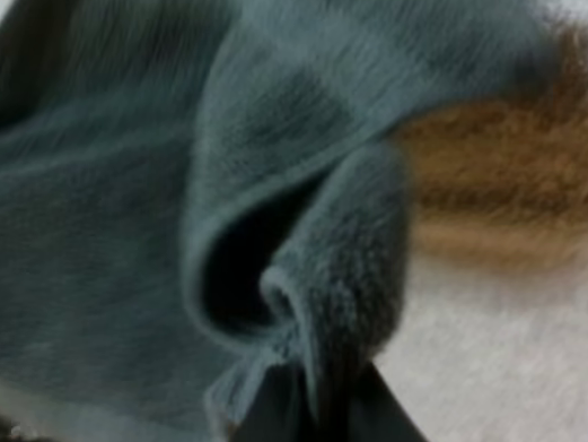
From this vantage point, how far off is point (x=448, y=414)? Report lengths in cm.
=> 30.0 cm
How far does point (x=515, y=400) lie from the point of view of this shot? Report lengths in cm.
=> 27.1 cm
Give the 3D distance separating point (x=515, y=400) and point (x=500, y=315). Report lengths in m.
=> 0.036 m
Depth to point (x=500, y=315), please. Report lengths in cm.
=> 26.4 cm
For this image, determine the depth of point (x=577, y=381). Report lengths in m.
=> 0.247 m
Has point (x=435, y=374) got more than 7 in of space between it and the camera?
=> yes
